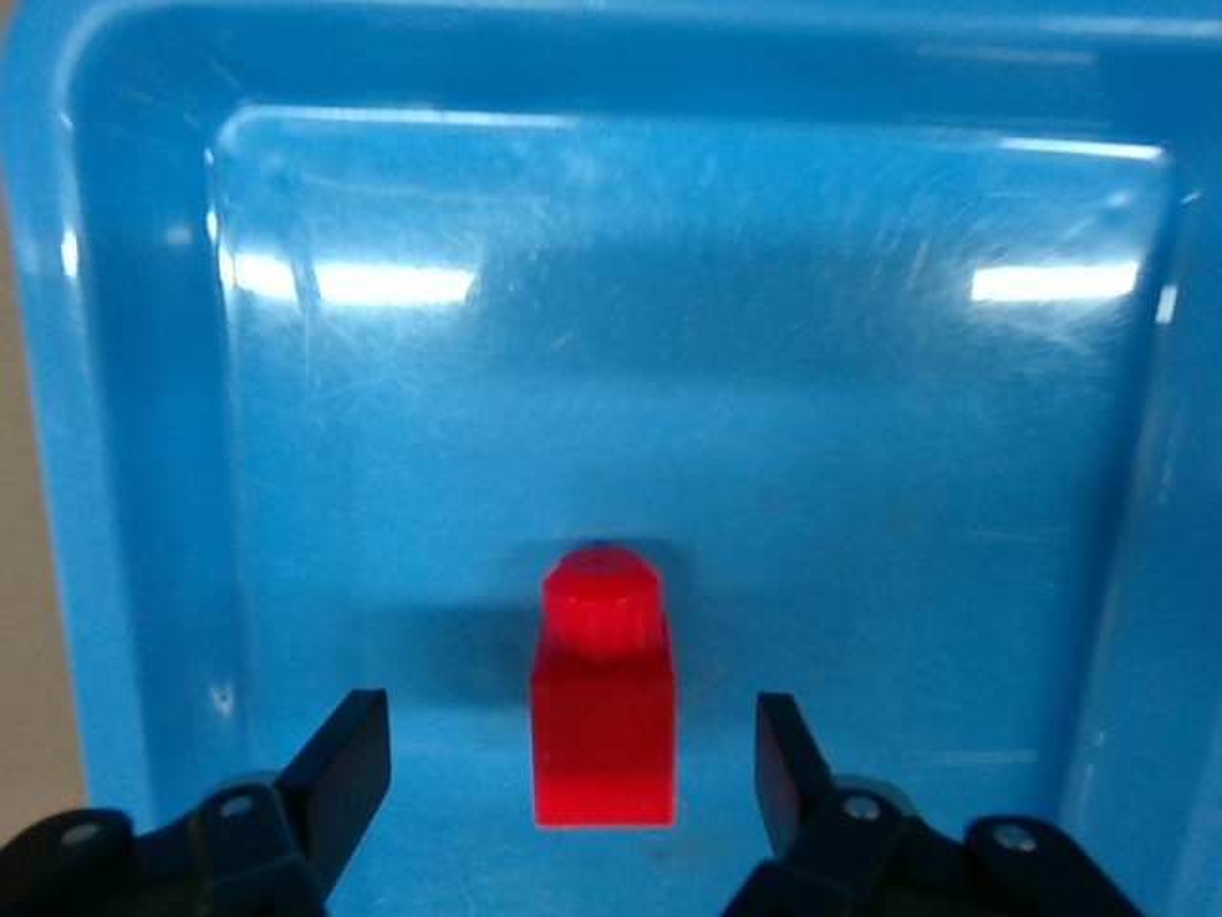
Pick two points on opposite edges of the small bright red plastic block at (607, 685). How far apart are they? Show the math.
Real size: about 3.0 cm
Opposite edges: (529, 685), (674, 685)
Apparent size = 674 - 529 = 145 px
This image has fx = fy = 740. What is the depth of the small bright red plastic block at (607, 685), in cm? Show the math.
Depth = focal length * real size / apparent size = 740 * 3.0 / 145 = 15.3 cm
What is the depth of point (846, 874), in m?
0.09
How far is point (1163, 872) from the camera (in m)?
0.18
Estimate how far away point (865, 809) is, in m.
0.11
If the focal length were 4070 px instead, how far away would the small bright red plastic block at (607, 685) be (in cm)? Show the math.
Depth = focal length * real size / apparent size = 4070 * 3.0 / 145 = 84.2 cm
